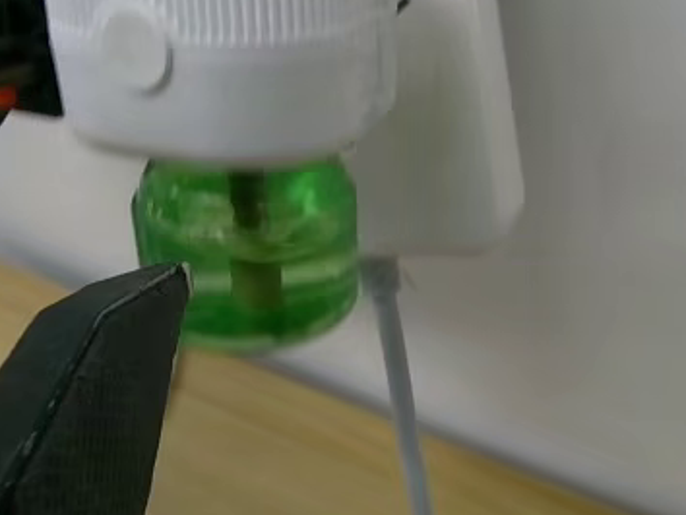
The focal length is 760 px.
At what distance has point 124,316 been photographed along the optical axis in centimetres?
8.3

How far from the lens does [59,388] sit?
2.73 inches

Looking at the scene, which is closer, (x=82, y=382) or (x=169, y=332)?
(x=82, y=382)

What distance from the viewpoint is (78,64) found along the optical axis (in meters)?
0.115

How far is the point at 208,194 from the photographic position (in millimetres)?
124

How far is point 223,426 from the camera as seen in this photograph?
1.363ft

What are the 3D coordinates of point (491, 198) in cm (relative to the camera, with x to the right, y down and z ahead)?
(3.6, -1.4, 18.0)

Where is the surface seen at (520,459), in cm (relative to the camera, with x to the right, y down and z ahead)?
(8.5, 9.7, 36.5)

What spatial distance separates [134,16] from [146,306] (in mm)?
43

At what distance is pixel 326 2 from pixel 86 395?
0.061 m

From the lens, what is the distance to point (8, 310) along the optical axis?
556 mm

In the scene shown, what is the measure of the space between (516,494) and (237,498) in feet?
0.442

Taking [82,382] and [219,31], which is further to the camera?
[219,31]

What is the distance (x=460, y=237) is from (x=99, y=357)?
123 mm

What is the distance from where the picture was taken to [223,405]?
16.85 inches

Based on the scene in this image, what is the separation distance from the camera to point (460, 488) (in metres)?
0.351

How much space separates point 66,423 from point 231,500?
32.8cm

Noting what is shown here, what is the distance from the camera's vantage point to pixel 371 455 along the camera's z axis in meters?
0.377

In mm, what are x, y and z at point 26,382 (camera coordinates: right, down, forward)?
(-29, 11, 70)

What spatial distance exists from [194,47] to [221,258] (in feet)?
0.130
